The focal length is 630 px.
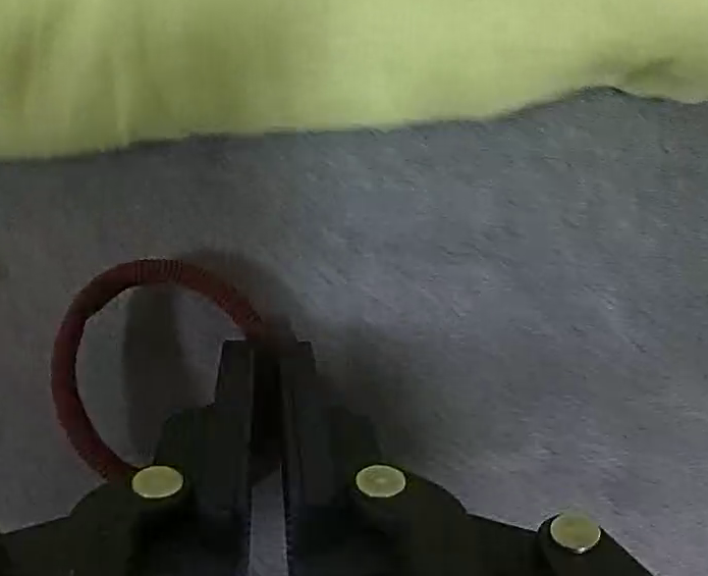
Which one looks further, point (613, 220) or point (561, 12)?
point (613, 220)

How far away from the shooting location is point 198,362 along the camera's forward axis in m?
0.134

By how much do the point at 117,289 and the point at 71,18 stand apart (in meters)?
0.066

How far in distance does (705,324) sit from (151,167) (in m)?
0.152

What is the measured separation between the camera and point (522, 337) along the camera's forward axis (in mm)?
146

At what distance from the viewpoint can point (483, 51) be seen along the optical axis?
0.431 feet

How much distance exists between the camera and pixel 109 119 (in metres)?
0.139

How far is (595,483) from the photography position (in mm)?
139

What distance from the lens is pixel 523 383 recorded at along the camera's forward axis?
143mm

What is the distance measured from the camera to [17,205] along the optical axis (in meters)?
0.138

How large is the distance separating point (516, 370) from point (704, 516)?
70mm

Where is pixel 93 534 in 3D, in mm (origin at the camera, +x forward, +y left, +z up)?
(67, 30, -31)

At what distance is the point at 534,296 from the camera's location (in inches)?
5.87

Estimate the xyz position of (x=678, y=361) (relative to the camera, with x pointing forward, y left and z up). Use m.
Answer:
(0.150, -0.086, -0.022)

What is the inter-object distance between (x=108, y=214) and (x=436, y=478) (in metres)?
0.098

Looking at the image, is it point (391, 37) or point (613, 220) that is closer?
point (391, 37)

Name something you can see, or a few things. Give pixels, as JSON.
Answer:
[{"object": "red ring", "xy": [85, 345]}]
